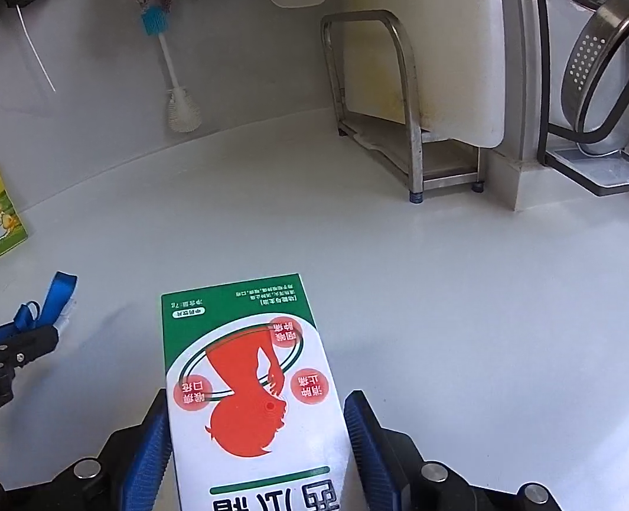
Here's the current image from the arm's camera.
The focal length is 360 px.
1. How far would I have to move to get from the surface at (7,238) to the carton at pixel (251,421) in a straight line? (Unit: centimeters)
Around 55.0 centimeters.
2. Now determine: the surface at (374,147) or the surface at (506,310), which is farther from the camera?
The surface at (374,147), it's more distant.
3. How much distance separates the camera from the carton at pixel (251,421)? (Unit: centimeters)
The camera is 9.4 centimeters from the carton at pixel (251,421).
4. Which object lies further away from the lens, the surface at (220,305) or the surface at (7,238)?
That would be the surface at (7,238).
5. Determine whether the surface at (438,207) is located at a distance greater than 70 centimeters from the camera. True or false?
False.
6. I'd like to know which is nearer the camera: the surface at (89,233) or the surface at (359,325).
The surface at (359,325) is in front.
